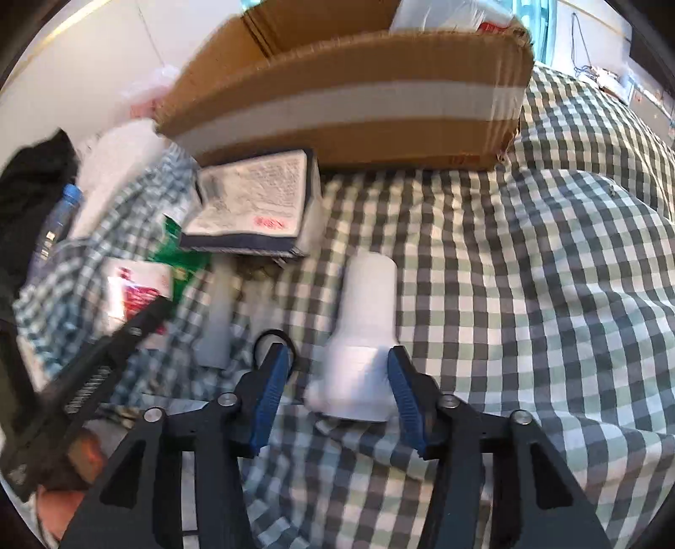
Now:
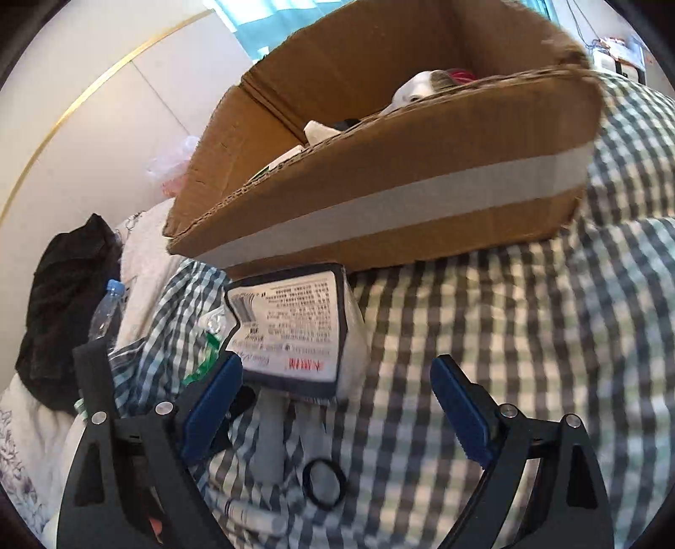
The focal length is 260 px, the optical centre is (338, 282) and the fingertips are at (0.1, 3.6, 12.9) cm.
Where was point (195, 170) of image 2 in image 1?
[190, 74]
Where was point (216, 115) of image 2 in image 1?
[216, 36]
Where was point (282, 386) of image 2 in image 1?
[245, 244]
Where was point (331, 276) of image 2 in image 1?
[303, 156]
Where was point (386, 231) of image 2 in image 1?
[357, 123]
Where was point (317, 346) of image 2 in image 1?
[282, 209]
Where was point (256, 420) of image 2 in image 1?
[203, 306]
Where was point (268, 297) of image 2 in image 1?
[241, 175]
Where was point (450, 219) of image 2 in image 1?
[408, 121]
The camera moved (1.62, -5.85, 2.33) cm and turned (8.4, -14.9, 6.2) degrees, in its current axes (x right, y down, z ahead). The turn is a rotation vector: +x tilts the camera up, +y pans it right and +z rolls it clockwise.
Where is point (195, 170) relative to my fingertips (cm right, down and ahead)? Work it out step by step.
Match in image 1: (190, 74)
Lens distortion: too large to triangulate
Estimated depth ≈ 19.1 cm
Right of the camera ≈ -12.8 cm
Down from the camera ≈ -9.9 cm
From the fingertips = (right, down, depth) - fingertips = (-12.8, -9.9, 19.1) - (0.1, 3.6, 12.9) = (-12.9, -13.5, 6.2) cm
Between the fingers? no
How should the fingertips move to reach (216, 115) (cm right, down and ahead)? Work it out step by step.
Match in image 1: (216, 36)
Lens distortion: too large to triangulate
Estimated depth ≈ 20.9 cm
Right of the camera ≈ -12.8 cm
Down from the camera ≈ -17.4 cm
From the fingertips = (right, down, depth) - fingertips = (-12.8, -17.4, 20.9) - (0.1, 3.6, 12.9) = (-12.9, -21.0, 8.0) cm
Between the fingers? no
